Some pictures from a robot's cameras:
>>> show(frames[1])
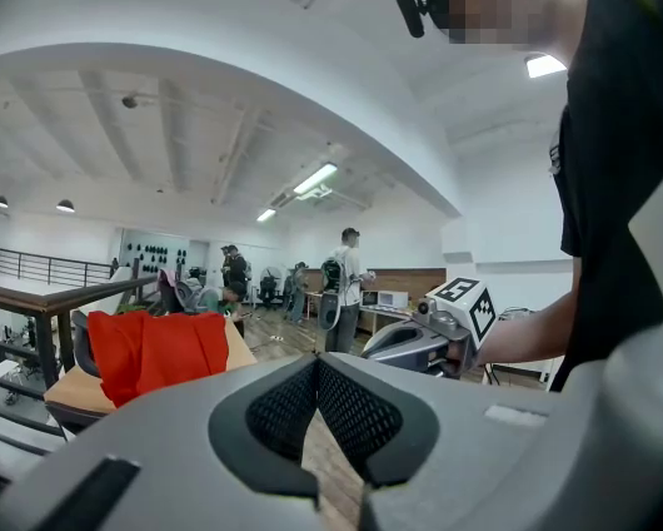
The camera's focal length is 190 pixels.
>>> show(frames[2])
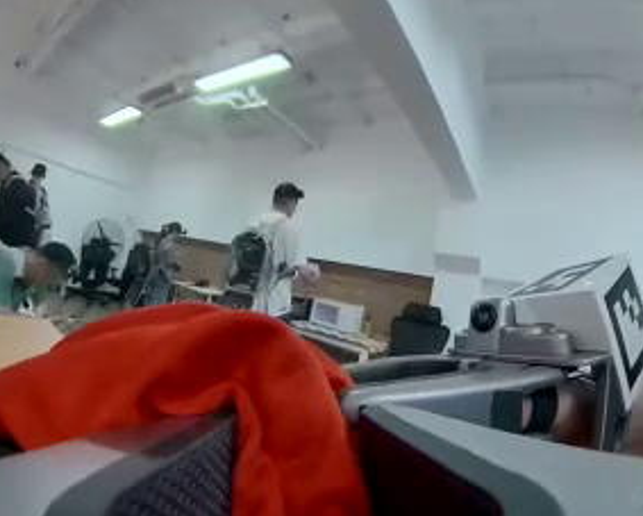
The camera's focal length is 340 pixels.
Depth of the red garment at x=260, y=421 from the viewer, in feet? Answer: 0.3 ft
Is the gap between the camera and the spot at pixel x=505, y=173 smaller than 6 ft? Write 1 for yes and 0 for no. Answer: 0
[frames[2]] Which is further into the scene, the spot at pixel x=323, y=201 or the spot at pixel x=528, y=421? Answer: The spot at pixel x=323, y=201
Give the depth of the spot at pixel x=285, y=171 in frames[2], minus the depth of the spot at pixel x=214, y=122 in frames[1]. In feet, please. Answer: 6.4 ft
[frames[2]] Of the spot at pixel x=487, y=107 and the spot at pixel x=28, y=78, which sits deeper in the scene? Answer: The spot at pixel x=28, y=78
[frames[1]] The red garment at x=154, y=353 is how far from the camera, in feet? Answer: 0.6 ft
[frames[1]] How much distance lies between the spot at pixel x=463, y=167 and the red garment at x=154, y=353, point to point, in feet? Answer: 11.9 ft
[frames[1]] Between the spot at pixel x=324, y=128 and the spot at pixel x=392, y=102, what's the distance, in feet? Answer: 3.1 ft
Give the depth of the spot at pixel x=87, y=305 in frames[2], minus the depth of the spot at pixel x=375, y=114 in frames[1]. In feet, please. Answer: 11.1 ft
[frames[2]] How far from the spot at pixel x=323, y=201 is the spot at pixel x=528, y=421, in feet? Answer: 12.8 ft
